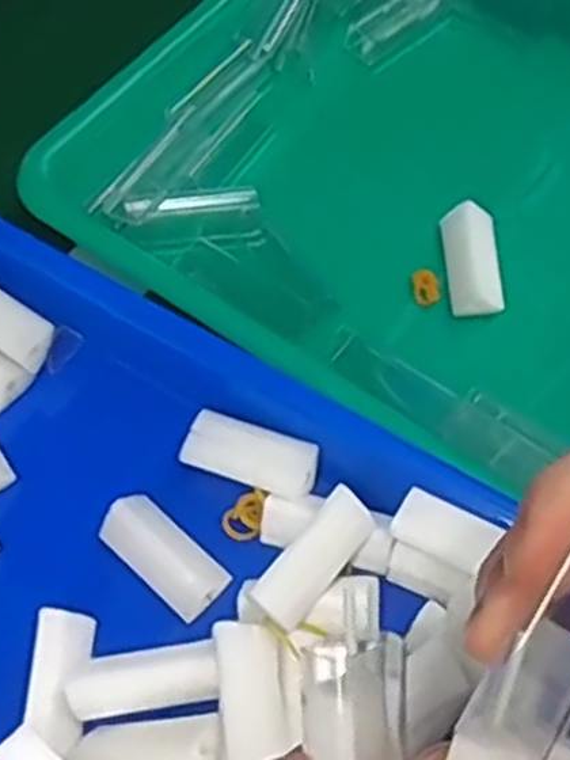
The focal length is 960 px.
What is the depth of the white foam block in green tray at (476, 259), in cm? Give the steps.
Edge pixels: (463, 200), (478, 316)
Actual span ≈ 4.6 cm
Span in pixels = √((478 − 463)² + (316 − 200)²) = 117 px
Distance = focal length × actual span / span in pixels = 960 × 4.6 / 117 = 37.7 cm
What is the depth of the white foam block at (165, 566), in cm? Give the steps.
Edge pixels: (110, 505), (211, 604)
Actual span ≈ 4.8 cm
Span in pixels = √((211 − 110)² + (604 − 505)²) = 141 px
Distance = focal length × actual span / span in pixels = 960 × 4.8 / 141 = 32.7 cm
